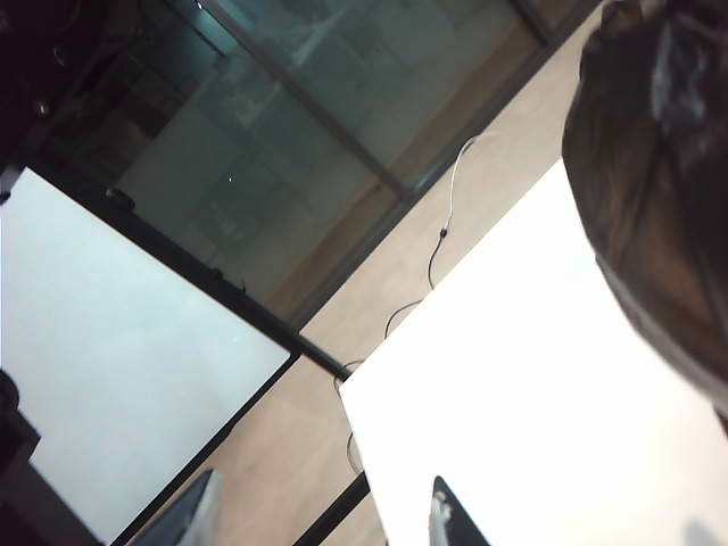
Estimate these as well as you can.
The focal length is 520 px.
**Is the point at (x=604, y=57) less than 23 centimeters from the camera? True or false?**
true

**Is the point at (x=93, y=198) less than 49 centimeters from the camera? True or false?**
false

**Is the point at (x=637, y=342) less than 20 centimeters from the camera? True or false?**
false

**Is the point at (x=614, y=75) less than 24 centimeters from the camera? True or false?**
true

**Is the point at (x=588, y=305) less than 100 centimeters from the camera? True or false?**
true

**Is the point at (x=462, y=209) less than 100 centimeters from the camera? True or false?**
false

